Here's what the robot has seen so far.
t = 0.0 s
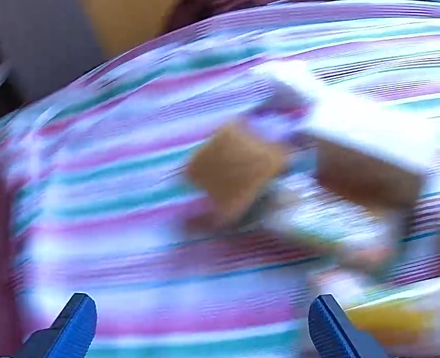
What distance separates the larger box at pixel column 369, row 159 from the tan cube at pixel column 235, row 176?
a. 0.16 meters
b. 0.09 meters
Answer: b.
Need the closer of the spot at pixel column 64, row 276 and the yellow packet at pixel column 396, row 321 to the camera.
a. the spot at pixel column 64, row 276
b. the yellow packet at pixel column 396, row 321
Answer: b.
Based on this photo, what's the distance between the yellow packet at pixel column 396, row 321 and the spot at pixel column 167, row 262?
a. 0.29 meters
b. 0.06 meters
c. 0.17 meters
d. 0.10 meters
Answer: c.
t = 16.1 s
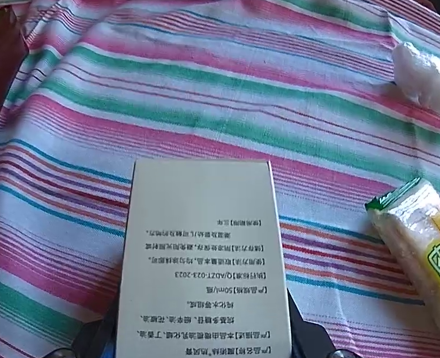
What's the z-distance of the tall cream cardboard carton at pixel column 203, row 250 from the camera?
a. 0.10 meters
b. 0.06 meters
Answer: a.
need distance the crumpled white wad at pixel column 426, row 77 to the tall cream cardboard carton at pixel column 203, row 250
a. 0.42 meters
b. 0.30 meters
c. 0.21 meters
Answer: c.
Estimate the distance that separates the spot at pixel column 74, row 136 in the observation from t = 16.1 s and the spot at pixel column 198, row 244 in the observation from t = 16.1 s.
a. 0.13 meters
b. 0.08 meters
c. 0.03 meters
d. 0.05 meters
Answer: a.
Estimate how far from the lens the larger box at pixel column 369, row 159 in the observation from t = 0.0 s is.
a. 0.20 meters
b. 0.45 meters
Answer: a.
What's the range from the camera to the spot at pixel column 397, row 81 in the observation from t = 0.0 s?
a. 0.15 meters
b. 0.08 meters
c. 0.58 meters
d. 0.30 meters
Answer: d.
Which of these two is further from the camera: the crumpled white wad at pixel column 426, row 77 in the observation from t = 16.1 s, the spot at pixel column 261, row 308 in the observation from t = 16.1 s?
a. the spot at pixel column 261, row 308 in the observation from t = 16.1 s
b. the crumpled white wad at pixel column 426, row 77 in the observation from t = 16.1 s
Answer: b.
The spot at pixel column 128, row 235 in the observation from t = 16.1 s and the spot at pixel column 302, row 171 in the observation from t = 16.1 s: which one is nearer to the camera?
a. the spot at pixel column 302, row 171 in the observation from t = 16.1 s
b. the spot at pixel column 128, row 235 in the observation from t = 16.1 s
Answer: b.
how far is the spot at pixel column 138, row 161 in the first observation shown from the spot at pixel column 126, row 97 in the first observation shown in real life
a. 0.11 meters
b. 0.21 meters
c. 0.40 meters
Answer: a.
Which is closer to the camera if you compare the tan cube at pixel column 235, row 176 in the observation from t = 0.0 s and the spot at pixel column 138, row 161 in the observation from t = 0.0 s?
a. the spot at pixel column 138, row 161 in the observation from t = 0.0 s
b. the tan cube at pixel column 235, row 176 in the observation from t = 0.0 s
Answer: b.
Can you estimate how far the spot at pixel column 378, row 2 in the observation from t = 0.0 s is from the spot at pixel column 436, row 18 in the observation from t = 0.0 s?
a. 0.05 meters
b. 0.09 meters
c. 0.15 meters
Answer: b.
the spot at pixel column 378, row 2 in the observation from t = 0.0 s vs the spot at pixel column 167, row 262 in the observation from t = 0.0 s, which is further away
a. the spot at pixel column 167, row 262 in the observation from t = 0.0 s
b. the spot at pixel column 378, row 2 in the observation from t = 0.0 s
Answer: b.
